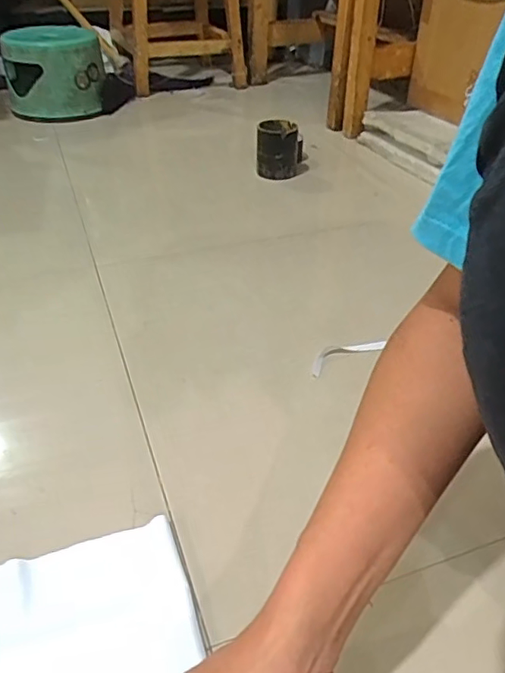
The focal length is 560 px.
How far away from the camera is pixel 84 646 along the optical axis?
1.392ft

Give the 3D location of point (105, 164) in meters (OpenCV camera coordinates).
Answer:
(-0.316, -0.368, 1.222)

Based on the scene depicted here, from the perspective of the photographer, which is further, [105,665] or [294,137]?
[294,137]

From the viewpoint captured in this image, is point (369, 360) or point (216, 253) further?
point (216, 253)

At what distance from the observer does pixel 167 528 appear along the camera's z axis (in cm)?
49.6

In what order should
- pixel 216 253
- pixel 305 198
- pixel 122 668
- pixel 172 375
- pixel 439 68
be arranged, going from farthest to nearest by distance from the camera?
pixel 439 68 > pixel 305 198 > pixel 216 253 > pixel 172 375 > pixel 122 668

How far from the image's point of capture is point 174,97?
1566mm

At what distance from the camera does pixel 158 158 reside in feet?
4.43

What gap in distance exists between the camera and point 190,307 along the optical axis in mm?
776

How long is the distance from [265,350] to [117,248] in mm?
356

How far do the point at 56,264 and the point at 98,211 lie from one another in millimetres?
368

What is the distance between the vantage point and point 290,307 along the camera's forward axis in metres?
0.80

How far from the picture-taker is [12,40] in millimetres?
1248

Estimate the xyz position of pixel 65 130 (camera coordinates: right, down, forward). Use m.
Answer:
(-0.425, -0.468, 1.299)

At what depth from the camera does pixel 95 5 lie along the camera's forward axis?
1604 millimetres

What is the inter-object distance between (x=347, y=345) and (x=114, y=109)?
1033mm

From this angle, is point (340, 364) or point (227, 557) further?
point (340, 364)

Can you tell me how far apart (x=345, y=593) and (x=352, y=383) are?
35.2 cm

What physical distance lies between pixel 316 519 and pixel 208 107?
138.7cm

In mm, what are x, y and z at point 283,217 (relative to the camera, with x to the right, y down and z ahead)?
(57, -215, 1021)

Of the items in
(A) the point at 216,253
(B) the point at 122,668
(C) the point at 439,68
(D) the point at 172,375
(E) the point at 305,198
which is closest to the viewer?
(B) the point at 122,668

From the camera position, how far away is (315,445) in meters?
0.58

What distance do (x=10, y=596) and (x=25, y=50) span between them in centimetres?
116.1
